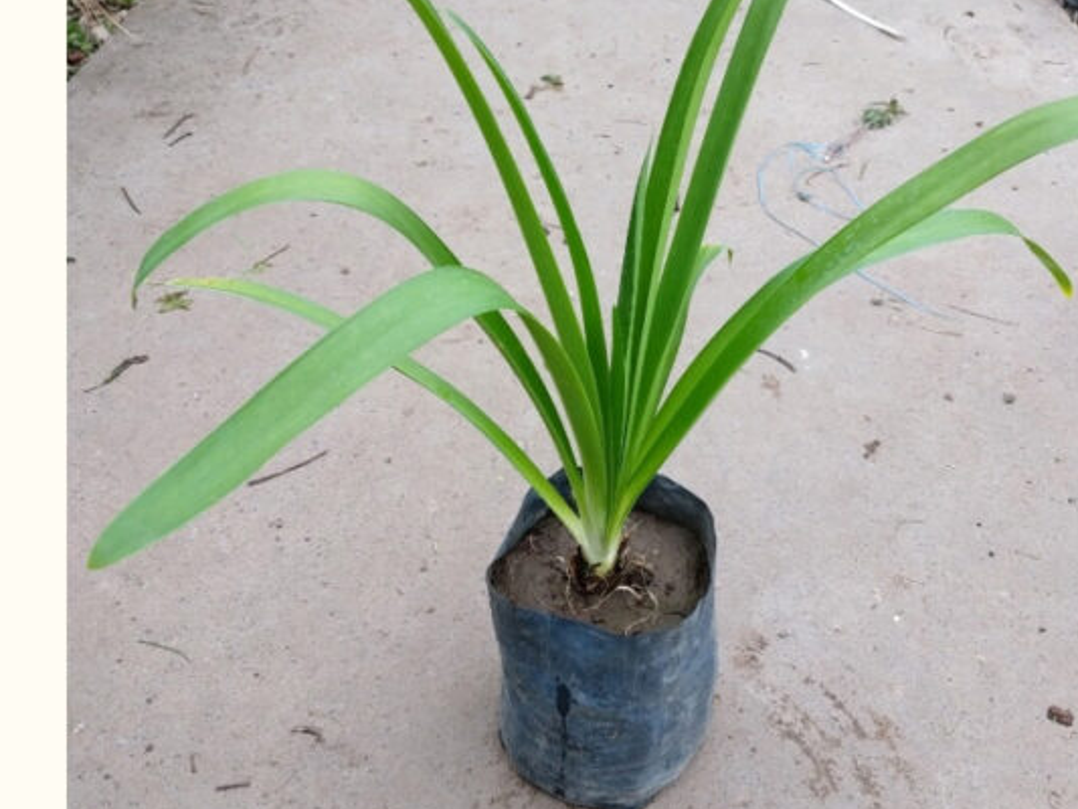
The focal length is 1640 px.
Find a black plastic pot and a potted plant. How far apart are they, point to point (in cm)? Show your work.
Black plastic pot: at (603, 682), depth ≈ 102.4 cm
Potted plant: at (591, 354), depth ≈ 99.9 cm
Difference across the image ≈ 20.5 cm
Depth difference = 102.4 - 99.9 = 2.5 cm
Straight-line distance = sqrt(difference across the image^2 + depth difference^2) = sqrt(20.5^2 + 2.5^2) = 20.7 cm
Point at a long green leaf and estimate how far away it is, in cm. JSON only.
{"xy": [739, 75], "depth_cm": 91.0}
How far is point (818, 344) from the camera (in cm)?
150.3
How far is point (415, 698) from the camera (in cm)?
118.0
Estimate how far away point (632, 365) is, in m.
0.99
